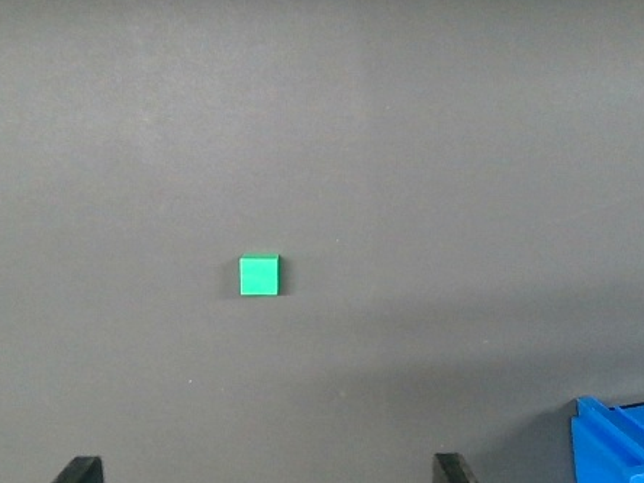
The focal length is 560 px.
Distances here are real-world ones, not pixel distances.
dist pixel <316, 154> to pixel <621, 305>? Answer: 34.6 centimeters.
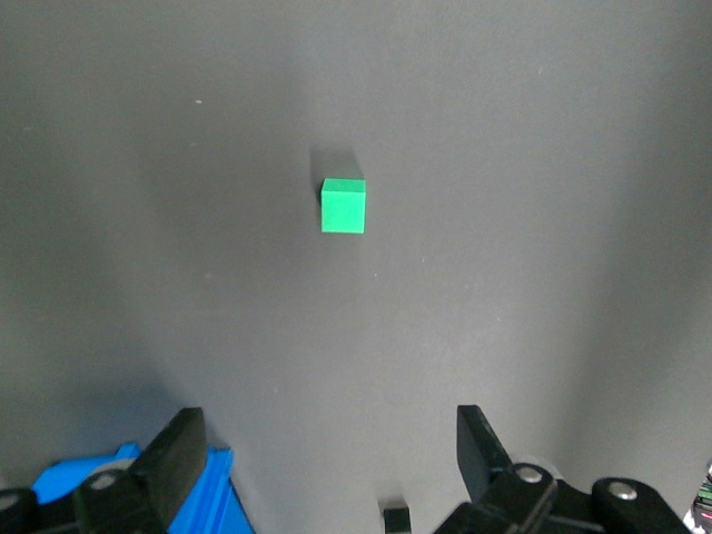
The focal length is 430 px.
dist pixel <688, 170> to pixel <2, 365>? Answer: 70.1 centimeters.
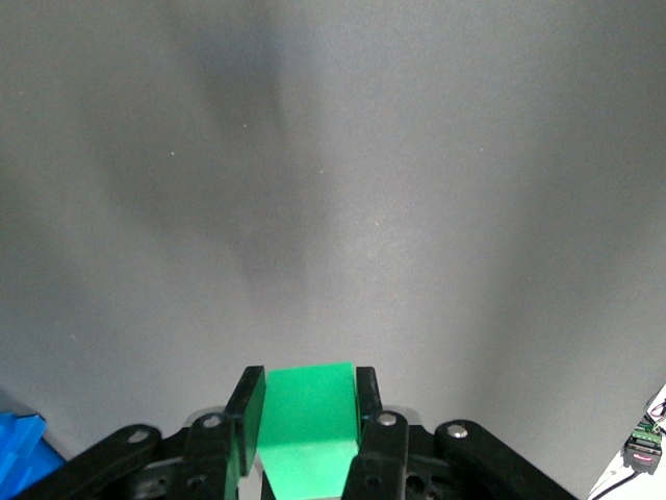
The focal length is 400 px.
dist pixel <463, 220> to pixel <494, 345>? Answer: 13.9 centimeters.
